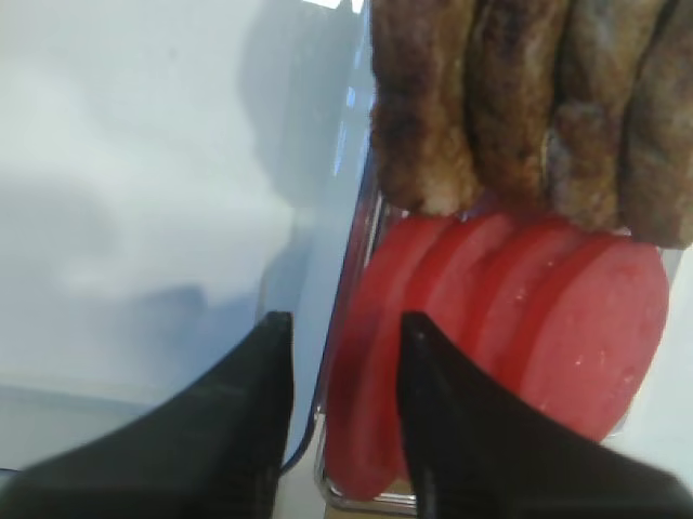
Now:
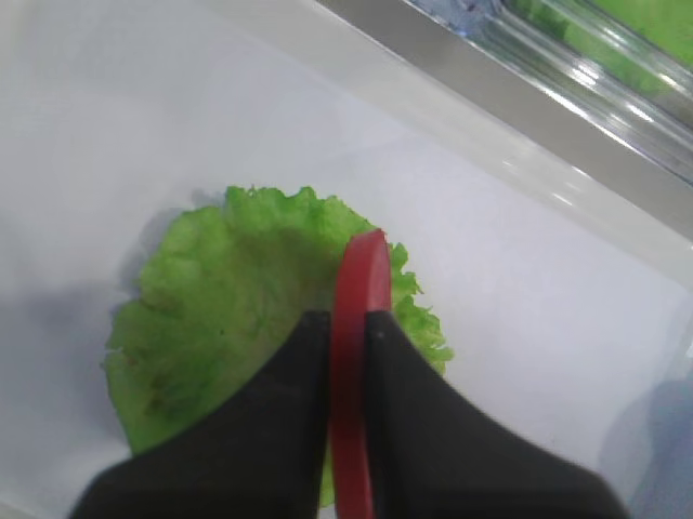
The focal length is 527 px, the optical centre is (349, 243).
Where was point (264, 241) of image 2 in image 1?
out of view
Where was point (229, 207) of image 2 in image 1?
out of view
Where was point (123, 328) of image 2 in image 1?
out of view
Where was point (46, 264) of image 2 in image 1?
out of view
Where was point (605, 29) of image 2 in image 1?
out of view
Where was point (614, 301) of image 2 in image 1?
out of view
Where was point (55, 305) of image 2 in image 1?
out of view
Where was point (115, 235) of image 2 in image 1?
out of view
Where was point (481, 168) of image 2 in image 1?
out of view
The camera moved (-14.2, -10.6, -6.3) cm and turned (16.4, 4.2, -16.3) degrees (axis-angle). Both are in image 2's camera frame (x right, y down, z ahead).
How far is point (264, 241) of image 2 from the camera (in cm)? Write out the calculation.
Same point in image 1: out of view, so can't triangulate
Estimated depth ≈ 18.6 cm
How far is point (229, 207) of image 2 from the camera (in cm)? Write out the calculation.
Same point in image 1: out of view, so can't triangulate
Estimated depth ≈ 18.4 cm
